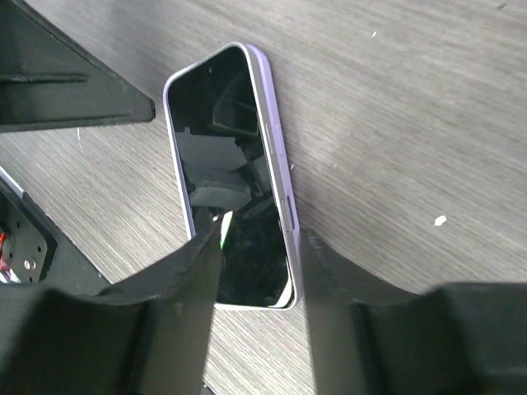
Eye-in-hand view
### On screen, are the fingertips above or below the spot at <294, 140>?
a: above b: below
b

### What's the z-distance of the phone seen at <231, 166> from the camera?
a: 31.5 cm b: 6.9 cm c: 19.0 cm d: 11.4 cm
c

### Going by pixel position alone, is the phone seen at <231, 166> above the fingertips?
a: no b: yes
b

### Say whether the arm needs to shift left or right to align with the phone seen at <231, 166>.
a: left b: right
a

